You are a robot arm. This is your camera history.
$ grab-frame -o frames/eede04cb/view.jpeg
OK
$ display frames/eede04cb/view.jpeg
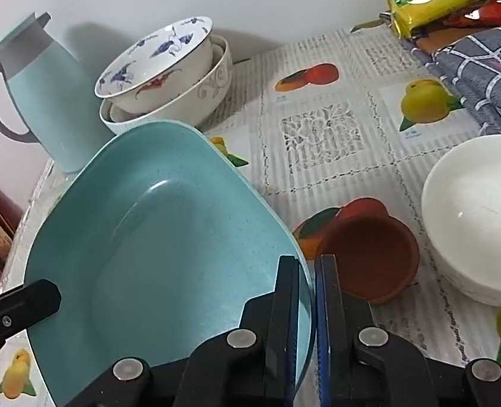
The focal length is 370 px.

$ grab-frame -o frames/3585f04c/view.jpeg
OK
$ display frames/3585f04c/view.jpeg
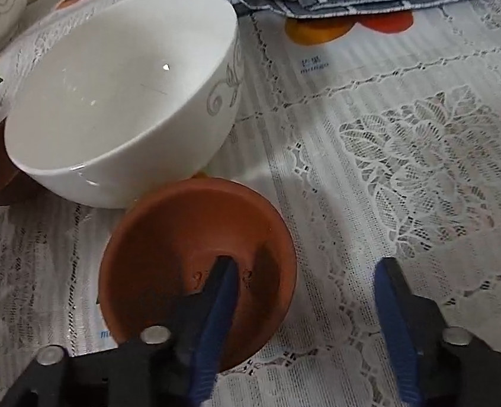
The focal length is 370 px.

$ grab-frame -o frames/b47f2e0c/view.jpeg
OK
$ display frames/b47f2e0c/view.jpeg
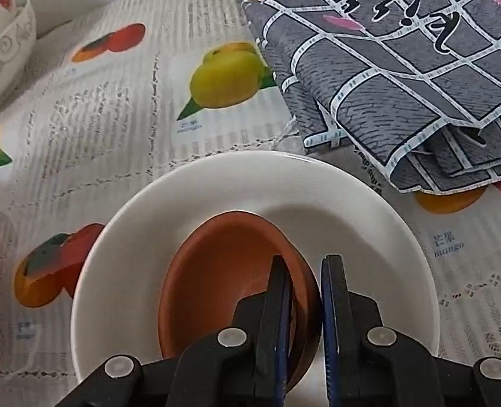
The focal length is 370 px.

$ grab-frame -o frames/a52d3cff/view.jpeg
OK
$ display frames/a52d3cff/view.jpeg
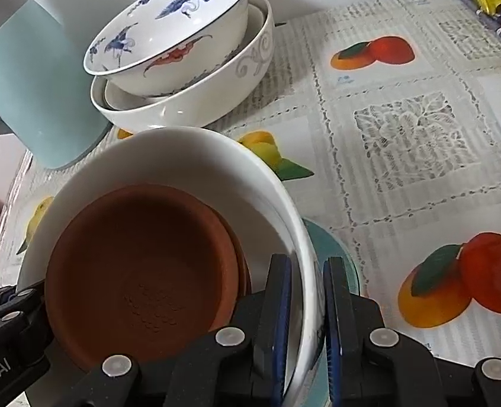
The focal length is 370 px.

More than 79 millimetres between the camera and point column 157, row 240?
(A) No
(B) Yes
B
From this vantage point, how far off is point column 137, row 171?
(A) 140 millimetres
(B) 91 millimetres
A
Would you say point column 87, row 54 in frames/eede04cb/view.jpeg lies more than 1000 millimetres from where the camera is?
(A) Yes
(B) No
B
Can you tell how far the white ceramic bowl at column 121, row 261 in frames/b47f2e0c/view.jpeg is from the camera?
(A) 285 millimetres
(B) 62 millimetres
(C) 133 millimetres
C
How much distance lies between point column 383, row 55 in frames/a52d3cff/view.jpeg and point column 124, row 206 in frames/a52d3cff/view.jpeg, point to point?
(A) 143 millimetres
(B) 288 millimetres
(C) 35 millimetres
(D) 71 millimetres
B
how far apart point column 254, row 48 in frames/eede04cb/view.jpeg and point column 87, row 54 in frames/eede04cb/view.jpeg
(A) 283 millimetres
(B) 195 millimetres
A
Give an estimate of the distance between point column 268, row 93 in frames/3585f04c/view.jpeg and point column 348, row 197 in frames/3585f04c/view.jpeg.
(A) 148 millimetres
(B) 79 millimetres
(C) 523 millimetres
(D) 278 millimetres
B
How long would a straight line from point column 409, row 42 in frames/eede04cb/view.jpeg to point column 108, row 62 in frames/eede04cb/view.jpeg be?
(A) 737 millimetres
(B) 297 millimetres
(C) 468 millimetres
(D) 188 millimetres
C
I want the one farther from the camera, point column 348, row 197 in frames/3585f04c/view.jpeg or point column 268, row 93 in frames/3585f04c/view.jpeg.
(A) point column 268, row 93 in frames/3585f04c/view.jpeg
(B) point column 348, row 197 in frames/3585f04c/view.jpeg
A
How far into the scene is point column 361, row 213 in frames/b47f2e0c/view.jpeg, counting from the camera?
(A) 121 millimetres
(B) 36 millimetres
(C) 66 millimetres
A
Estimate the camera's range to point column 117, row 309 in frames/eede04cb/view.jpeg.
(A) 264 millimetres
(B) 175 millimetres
B
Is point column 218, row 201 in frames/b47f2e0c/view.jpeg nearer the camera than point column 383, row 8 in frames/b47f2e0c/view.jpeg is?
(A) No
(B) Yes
B
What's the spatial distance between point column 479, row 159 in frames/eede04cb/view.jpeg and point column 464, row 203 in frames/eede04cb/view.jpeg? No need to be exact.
34 millimetres
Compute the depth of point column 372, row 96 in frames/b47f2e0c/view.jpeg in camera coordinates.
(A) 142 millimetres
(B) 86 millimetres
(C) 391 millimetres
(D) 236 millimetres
A
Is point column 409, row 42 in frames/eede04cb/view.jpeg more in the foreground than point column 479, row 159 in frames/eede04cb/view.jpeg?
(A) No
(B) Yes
A
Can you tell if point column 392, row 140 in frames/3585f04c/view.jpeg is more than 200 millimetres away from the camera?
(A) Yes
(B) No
B
